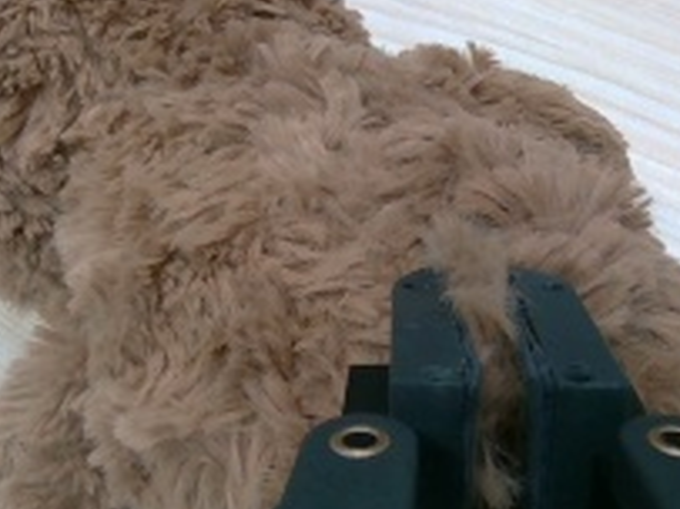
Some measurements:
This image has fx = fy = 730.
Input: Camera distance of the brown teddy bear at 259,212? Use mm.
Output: 136 millimetres
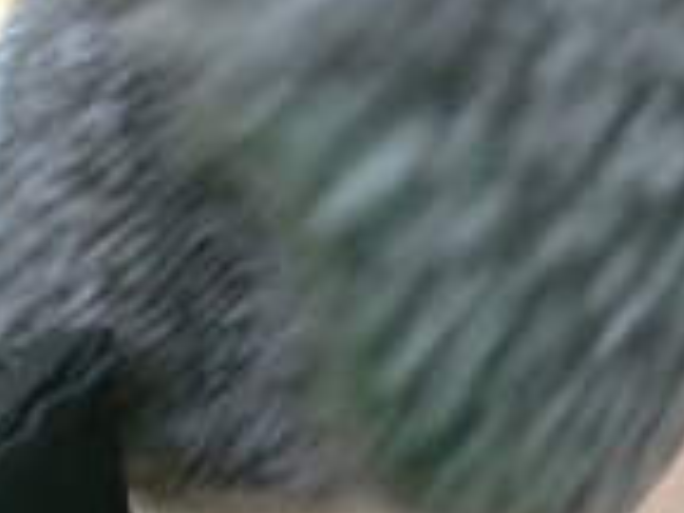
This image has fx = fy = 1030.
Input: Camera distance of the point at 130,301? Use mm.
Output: 97 millimetres
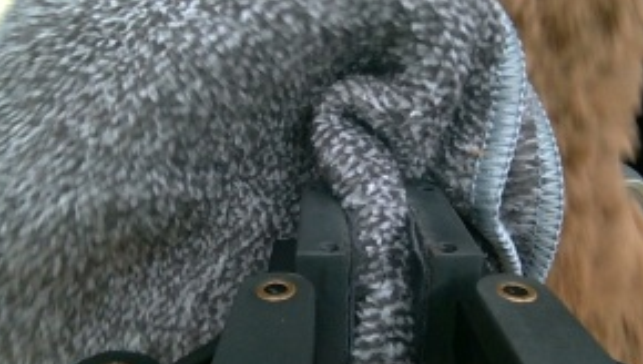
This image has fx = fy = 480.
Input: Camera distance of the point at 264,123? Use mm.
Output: 96 millimetres
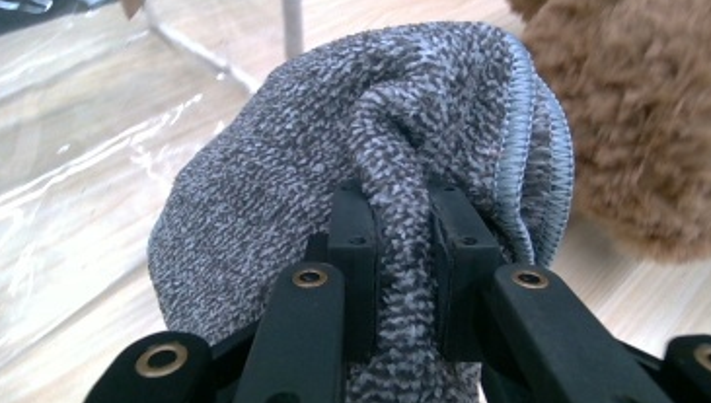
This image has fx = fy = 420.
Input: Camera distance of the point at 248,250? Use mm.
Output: 104 millimetres
